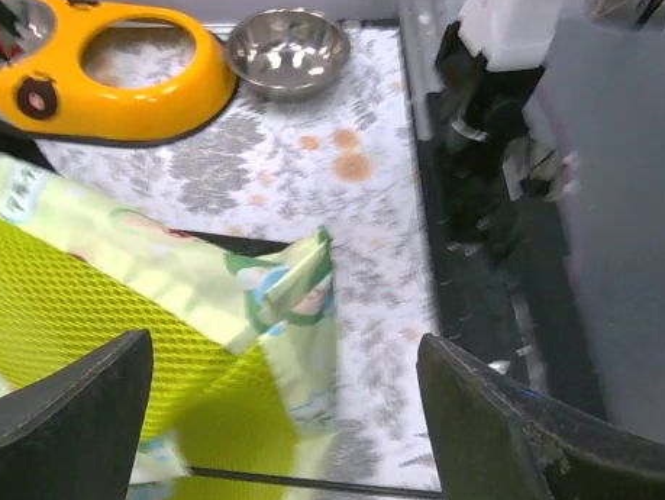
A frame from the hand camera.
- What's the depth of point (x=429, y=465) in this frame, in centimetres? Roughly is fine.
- Around 43 centimetres.
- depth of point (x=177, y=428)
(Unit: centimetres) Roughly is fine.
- Point (x=177, y=428) sits about 24 centimetres away.
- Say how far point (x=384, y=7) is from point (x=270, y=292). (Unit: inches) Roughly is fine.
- roughly 25 inches
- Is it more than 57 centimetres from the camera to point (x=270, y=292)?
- no
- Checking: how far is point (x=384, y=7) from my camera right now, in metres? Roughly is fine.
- Point (x=384, y=7) sits about 0.77 metres away.
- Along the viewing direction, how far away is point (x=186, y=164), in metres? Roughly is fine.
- That's 0.58 metres.
